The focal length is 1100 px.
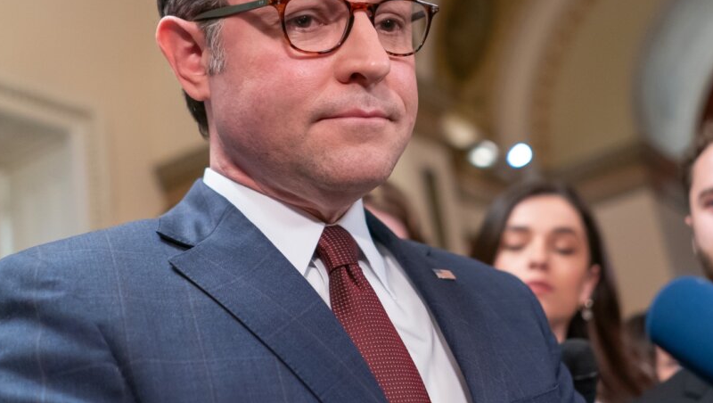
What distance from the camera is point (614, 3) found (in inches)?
351

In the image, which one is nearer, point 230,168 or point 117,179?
point 230,168

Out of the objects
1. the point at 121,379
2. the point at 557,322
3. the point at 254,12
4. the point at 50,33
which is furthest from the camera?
the point at 50,33

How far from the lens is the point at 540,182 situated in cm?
351

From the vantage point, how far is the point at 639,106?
922 cm

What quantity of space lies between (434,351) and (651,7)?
315 inches

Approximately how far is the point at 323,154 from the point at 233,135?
15cm

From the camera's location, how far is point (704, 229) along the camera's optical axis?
276 cm

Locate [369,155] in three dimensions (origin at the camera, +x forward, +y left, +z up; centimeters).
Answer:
(141, -2, 6)

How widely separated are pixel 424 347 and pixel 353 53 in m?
0.40

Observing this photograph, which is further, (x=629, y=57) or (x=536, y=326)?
(x=629, y=57)

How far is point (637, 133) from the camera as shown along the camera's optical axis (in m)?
9.02

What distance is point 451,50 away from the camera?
819 cm

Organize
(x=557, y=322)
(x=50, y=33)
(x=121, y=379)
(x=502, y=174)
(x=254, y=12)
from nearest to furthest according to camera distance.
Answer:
(x=121, y=379)
(x=254, y=12)
(x=557, y=322)
(x=50, y=33)
(x=502, y=174)

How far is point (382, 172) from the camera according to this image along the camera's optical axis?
4.68 feet

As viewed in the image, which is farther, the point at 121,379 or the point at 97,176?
the point at 97,176

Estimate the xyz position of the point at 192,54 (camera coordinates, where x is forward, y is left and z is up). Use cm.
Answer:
(159, 24, 21)

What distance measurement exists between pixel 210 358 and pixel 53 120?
16.6ft

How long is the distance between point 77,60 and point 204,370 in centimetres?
538

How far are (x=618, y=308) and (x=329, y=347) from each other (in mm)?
2448

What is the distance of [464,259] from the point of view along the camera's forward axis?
1.77 metres

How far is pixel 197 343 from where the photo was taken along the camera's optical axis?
1289mm

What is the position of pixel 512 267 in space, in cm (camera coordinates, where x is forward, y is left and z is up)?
(334, -47, -20)
